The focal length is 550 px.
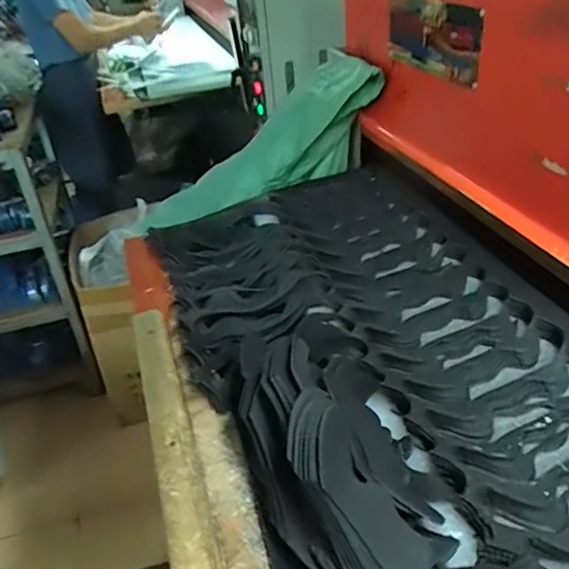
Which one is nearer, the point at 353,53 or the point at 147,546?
the point at 353,53

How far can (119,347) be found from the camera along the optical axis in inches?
69.13

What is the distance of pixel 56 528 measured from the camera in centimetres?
168.2

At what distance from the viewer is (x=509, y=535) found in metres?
0.455

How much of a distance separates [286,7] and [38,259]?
103.9 cm

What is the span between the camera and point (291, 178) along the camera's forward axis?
41.64 inches

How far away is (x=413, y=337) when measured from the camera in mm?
681

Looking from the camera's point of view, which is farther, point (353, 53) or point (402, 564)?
point (353, 53)

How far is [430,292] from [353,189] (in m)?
0.344

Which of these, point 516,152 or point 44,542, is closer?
point 516,152

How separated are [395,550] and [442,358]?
0.854 feet

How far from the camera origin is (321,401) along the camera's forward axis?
1.694 feet

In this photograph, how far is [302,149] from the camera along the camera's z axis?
102.5 centimetres

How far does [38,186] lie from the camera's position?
5.885ft

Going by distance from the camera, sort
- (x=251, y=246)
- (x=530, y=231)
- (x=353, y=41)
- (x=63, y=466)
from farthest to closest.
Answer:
(x=63, y=466) → (x=353, y=41) → (x=251, y=246) → (x=530, y=231)

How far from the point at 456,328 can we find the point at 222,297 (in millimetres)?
329

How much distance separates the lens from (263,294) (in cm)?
80.3

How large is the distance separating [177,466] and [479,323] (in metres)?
0.402

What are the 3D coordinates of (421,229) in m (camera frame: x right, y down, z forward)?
(0.217, -0.087, 0.874)

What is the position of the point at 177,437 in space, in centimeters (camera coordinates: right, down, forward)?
(-10.9, 15.6, 56.4)

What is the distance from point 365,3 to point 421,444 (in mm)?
782

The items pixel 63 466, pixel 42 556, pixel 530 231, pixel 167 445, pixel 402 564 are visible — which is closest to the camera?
pixel 402 564

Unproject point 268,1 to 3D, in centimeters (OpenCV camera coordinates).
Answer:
(-4.0, -69.9, 136.6)
